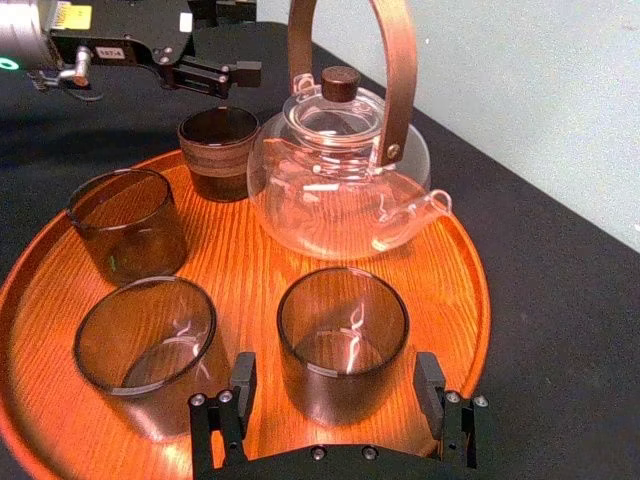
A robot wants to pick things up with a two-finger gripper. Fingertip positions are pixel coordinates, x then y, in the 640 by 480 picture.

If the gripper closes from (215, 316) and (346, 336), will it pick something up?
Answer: No

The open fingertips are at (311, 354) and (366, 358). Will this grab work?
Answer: No

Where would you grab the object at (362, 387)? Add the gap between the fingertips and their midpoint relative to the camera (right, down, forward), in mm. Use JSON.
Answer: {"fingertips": [[262, 336], [419, 354]], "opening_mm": 88, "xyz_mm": [10, 55, 219]}

